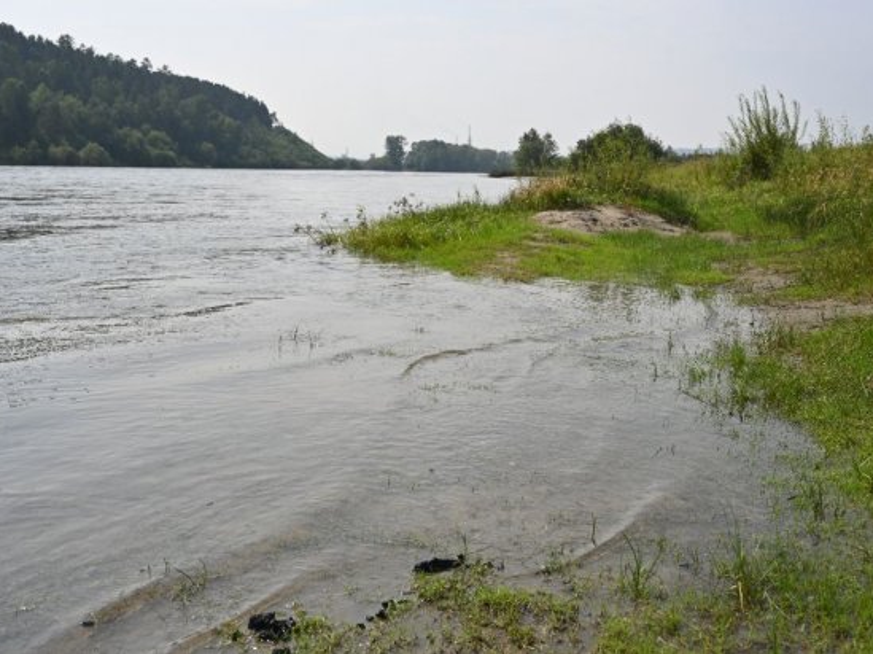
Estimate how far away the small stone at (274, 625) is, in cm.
443.4
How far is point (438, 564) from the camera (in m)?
5.105
